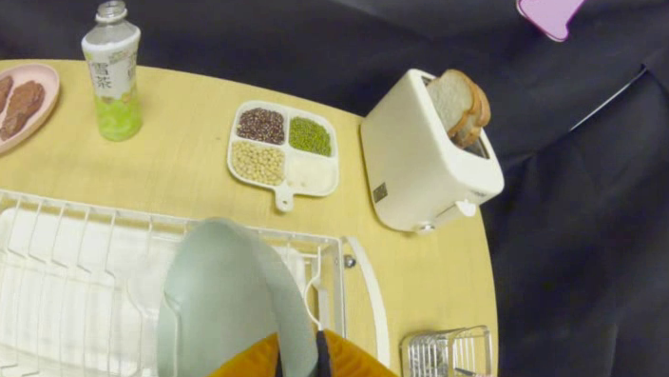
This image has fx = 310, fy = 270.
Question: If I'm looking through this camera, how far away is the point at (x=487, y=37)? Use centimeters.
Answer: Approximately 49.8 centimeters.

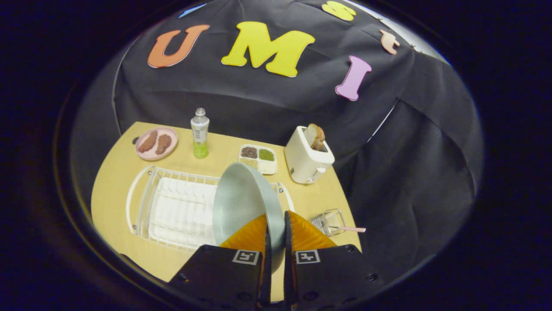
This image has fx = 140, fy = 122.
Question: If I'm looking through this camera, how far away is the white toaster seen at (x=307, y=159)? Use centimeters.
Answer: Approximately 50.0 centimeters.

